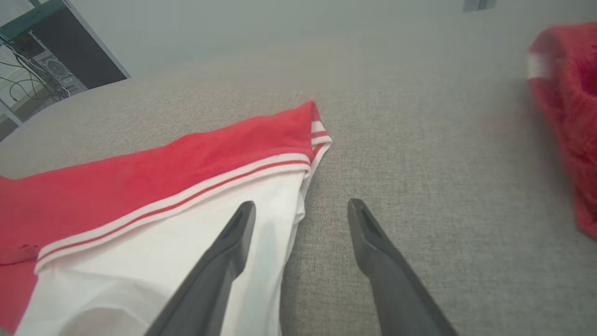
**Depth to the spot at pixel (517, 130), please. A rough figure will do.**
The scene depth at the spot at pixel (517, 130) is 13 centimetres.

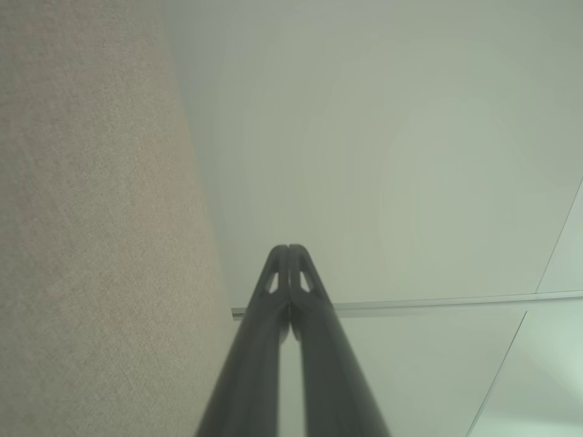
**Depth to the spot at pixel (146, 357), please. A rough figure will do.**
The scene depth at the spot at pixel (146, 357) is 24 centimetres.

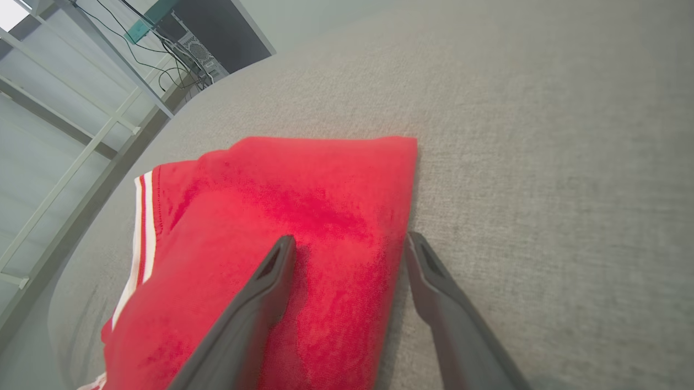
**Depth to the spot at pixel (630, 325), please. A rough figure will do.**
The scene depth at the spot at pixel (630, 325) is 7 centimetres.

